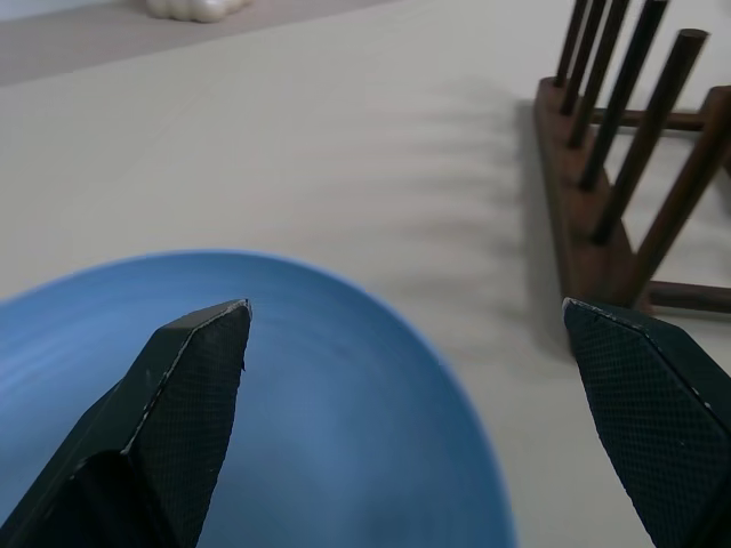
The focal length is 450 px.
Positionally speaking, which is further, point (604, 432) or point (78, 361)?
point (78, 361)

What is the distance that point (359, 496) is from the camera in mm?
129

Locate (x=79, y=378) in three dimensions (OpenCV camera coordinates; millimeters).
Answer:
(-105, 38, 163)

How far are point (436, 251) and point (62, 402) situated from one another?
159mm

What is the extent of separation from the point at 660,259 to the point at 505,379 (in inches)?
2.48

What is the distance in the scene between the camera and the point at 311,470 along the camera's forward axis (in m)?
0.133

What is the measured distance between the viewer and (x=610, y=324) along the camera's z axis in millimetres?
84

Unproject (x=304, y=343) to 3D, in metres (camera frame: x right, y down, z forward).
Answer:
(-0.022, 0.025, 0.164)

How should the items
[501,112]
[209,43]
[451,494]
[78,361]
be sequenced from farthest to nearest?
[209,43]
[501,112]
[78,361]
[451,494]

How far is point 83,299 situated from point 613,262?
20.7cm

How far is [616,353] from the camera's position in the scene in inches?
3.21

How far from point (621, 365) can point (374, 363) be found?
0.086m

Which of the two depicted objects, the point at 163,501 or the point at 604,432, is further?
the point at 604,432

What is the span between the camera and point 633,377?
0.250ft

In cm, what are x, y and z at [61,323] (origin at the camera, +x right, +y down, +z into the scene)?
(-11.8, 1.9, 17.2)

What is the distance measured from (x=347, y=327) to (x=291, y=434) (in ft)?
0.135

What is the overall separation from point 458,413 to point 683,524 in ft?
0.236

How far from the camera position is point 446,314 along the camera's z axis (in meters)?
0.183

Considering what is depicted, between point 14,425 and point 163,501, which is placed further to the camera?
point 14,425

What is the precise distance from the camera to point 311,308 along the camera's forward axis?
6.68 inches

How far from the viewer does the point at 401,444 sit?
138mm

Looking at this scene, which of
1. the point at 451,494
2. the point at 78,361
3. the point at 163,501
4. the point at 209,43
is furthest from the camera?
the point at 209,43

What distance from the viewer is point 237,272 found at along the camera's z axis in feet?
0.591
